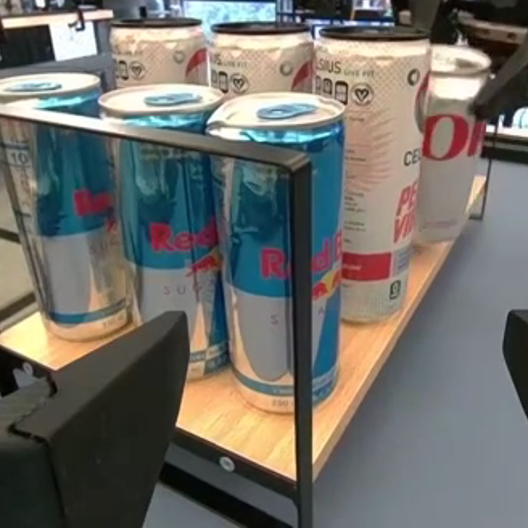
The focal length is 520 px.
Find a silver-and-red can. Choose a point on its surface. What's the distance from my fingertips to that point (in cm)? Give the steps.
Where the fingertips would meet: pixel (346, 335), depth ≈ 11.0 cm
Silver-and-red can: pixel (456, 132), depth ≈ 32.0 cm
Ahead = object depth − fingertip depth = 32.0 − 11.0 = 21.0 cm
Right of the fingertips ≈ 8.7 cm
Down from the fingertips ≈ -8.8 cm
Straight-line distance = √(ahead² + right² + down²) = √(21.0² + 8.7² + (-8.8)²) = 24.4 cm
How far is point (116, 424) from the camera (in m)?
0.07
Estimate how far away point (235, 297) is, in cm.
22.7
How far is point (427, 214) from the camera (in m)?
0.34
